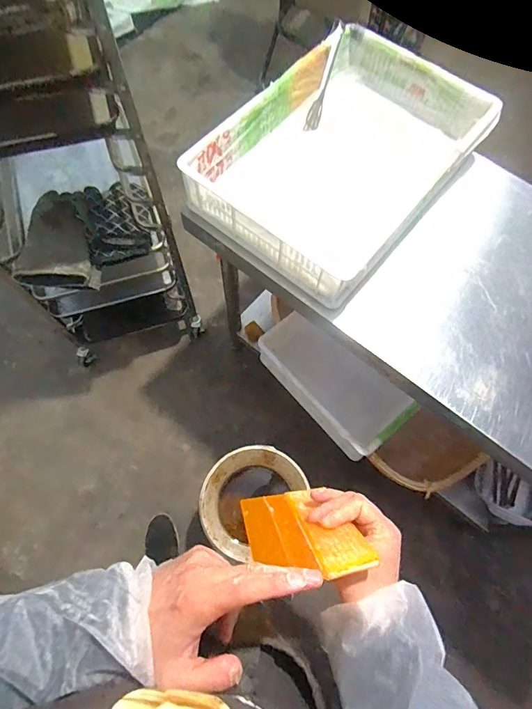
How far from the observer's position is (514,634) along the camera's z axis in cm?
131.9

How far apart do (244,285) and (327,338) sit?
607mm

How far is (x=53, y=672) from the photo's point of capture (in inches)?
12.13

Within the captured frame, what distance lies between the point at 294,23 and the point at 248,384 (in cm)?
213.8

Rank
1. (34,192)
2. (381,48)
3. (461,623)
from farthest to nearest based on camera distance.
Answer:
(461,623) → (34,192) → (381,48)

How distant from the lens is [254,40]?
2.186 metres

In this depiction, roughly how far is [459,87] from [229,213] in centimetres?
59.6

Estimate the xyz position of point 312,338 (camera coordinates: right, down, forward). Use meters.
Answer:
(0.133, -0.045, 1.165)

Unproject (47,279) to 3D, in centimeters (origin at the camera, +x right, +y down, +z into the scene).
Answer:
(-55.8, -19.1, 103.1)

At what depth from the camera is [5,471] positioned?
4.745 feet

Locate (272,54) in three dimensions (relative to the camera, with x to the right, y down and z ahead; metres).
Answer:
(0.034, -1.545, 2.087)

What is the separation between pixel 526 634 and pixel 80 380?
178.5 centimetres

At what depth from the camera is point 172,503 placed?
143.9 centimetres

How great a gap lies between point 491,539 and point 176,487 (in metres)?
1.115

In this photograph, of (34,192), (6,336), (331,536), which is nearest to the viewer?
(331,536)

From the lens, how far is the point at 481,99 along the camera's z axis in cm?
88.1

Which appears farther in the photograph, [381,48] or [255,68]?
[255,68]

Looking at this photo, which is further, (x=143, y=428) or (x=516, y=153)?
(x=516, y=153)

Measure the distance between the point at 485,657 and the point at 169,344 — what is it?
153.9cm

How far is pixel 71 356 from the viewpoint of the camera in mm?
1589

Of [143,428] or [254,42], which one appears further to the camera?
[254,42]

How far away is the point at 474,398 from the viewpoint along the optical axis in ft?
2.459

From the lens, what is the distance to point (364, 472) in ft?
4.958
